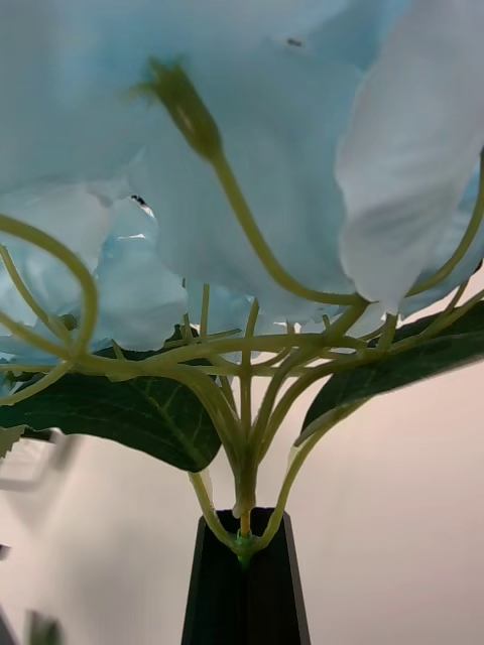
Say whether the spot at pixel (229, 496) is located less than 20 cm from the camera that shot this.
No.
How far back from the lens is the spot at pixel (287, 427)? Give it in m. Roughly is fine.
0.42 m.
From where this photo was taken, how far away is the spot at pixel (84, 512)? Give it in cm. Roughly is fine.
58 cm.
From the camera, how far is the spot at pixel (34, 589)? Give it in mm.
587 mm.
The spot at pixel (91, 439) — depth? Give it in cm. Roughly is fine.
63 cm.
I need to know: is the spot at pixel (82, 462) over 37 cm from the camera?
Yes.
